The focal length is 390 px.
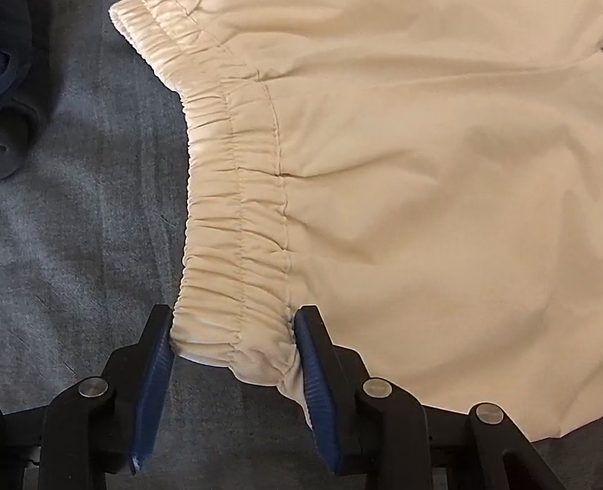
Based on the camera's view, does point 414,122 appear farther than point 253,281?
Yes

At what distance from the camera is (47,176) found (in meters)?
0.176

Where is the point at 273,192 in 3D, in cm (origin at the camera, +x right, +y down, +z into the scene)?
(-1.2, -2.2, 15.8)

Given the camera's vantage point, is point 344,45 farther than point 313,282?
Yes

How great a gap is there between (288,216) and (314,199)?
14 millimetres

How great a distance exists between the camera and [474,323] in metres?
0.157

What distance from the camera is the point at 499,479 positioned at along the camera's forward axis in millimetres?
58

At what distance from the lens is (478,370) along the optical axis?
15.3 centimetres

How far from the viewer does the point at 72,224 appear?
6.74 inches

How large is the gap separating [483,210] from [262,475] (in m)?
0.158

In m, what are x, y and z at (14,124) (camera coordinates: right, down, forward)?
(-0.155, -0.065, 0.158)

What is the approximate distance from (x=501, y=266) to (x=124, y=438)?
16.5cm

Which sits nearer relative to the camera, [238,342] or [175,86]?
[238,342]

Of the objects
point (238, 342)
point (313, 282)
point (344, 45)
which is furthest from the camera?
point (344, 45)

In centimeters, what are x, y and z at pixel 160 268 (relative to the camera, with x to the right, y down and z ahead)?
(-6.5, 1.2, 16.9)

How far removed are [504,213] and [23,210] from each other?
0.254 metres

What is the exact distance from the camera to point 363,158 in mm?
167

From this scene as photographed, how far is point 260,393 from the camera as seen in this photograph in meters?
0.159

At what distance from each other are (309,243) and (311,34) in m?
0.114

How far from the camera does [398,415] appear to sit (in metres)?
0.073

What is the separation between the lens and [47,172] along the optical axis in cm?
17.7

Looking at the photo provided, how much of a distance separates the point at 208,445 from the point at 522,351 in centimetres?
15.2

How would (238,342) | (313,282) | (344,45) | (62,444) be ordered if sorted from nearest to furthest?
(62,444), (238,342), (313,282), (344,45)
